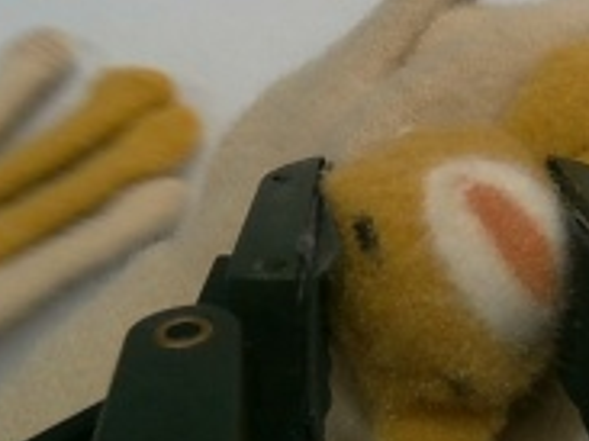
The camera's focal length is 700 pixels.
- the cream knit glove seen at (452, 94) to the surface at (11, 223) straight line: 11.8 cm
- Euclidean the surface at (172, 136)–the surface at (104, 94): 2.4 cm
- the cream knit glove seen at (452, 94) z-depth: 11.7 cm
- camera-to-surface at (568, 294) distance: 8.5 cm
- Distance (the surface at (165, 43), the surface at (30, 72)): 4.0 cm
- depth offset the surface at (165, 43) relative to the surface at (11, 223): 4.1 cm
- the surface at (172, 136) depth estimate: 19.5 cm
- the surface at (104, 94) depth from viewpoint: 20.1 cm
